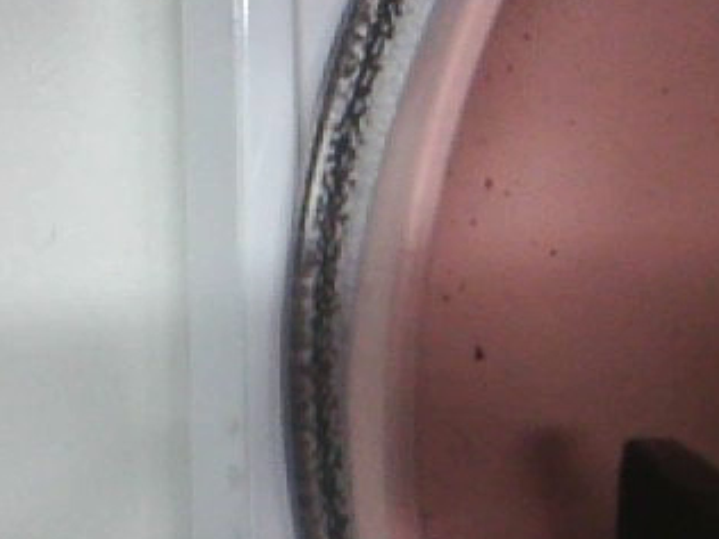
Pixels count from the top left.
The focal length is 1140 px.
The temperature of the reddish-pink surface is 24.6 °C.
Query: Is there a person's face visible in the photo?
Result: No, there is no person's face visible in the photo.
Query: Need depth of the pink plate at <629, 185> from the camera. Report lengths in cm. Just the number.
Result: 16.2
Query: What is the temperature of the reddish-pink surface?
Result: The temperature of the reddish-pink surface is 24.6 °C.
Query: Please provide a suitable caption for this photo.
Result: A close view of a speckled reddish-pink surface with a curved border, beside a pale area.
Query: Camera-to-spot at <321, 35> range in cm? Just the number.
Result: 15.3
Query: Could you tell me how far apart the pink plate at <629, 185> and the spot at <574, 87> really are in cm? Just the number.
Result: 1.6
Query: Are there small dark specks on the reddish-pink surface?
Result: Yes, several small dark specks are scattered across the reddish-pink surface.
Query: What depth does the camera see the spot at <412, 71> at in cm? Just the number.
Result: 14.0
